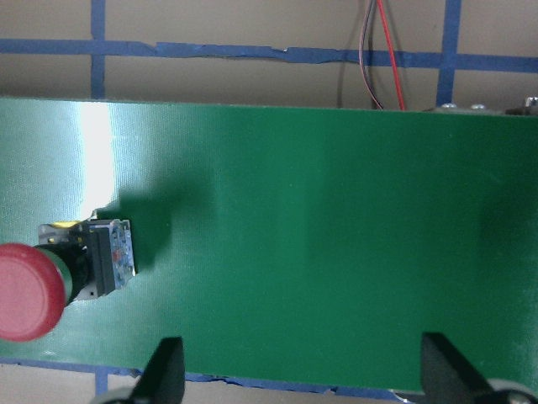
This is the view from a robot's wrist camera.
Give me the in-plane correction for aiming the gripper at the red cap. Measure in m.
=> 0.104 to the left and 0.026 up
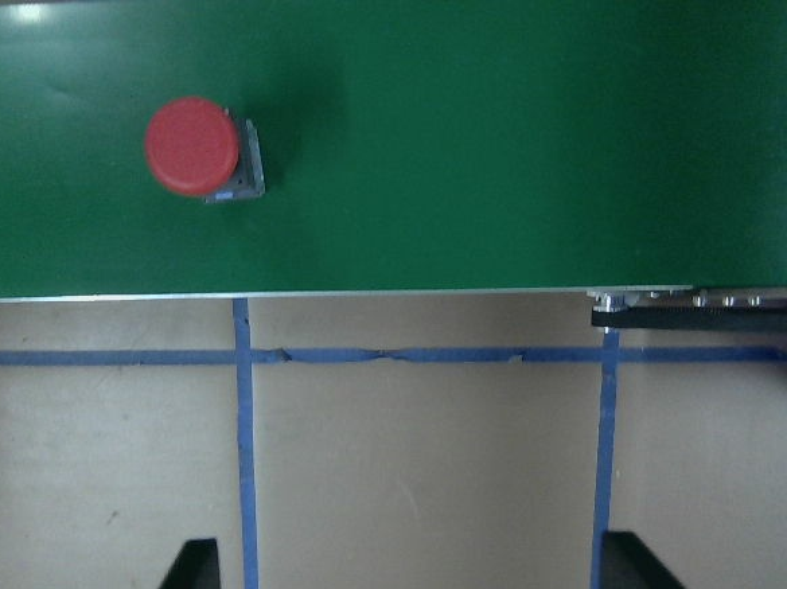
Give me the in-plane correction for aiming the gripper at the red button. Measure in m.
=> 0.083 to the left and 0.125 up
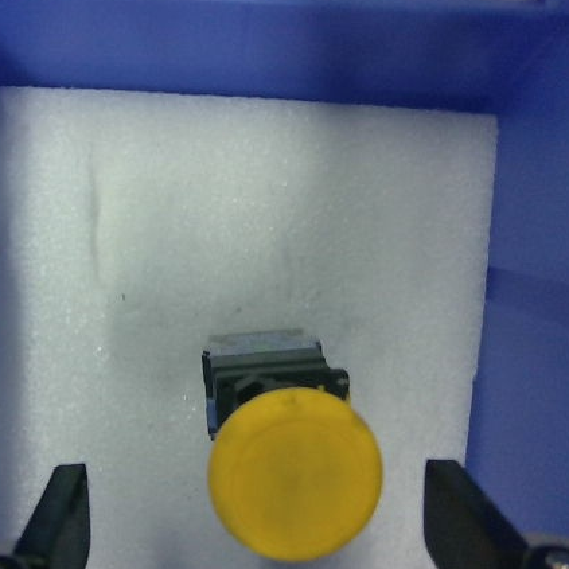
Give me the in-plane correction for aiming the gripper at the yellow button. Measure in m.
=> 0.008 to the right and 0.012 up
